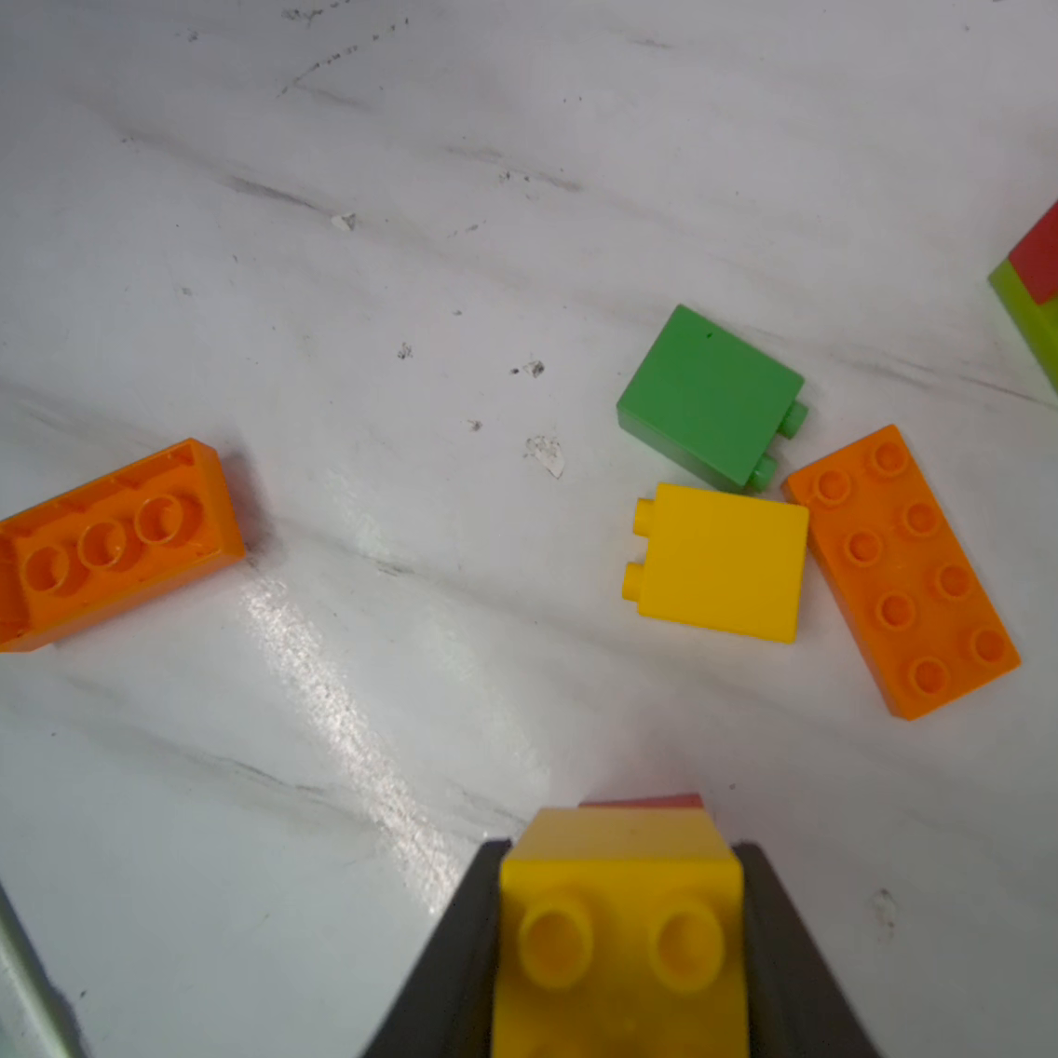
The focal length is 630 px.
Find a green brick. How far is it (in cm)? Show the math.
Pixel: (710, 401)
Opposite edges: (642, 362), (771, 439)
Size in pixels = sqrt((771 - 642)^2 + (439 - 362)^2) = 150 px
Real size: about 3.8 cm
Distance = focal length * real size / size in pixels = 630 * 3.8 / 150 = 16.0 cm
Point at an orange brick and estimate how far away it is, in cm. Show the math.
Pixel: (928, 630)
Opposite edges: (840, 604), (958, 543)
Size in pixels = sqrt((958 - 840)^2 + (604 - 543)^2) = 133 px
Real size: about 3.3 cm
Distance = focal length * real size / size in pixels = 630 * 3.3 / 133 = 15.6 cm
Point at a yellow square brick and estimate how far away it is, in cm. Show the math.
Pixel: (617, 1022)
Opposite edges: (498, 962), (742, 962)
Size in pixels = 742 - 498 = 244 px
Real size: about 3.0 cm
Distance = focal length * real size / size in pixels = 630 * 3.0 / 244 = 7.7 cm
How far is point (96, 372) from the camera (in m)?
0.184
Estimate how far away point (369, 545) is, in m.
0.172
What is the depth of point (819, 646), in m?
0.163
